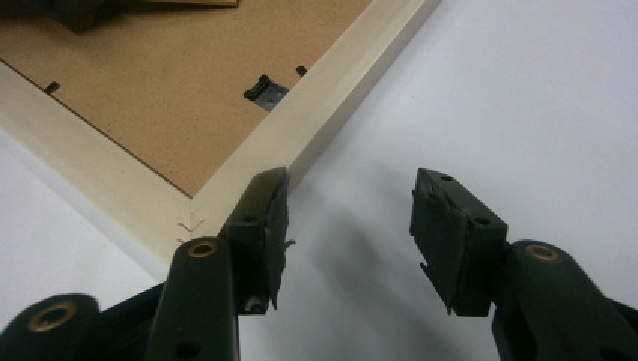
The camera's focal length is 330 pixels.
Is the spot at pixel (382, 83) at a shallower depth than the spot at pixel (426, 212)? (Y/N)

N

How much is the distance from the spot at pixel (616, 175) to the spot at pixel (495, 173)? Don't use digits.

Five centimetres

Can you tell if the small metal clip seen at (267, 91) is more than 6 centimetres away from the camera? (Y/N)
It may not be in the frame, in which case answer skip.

Y

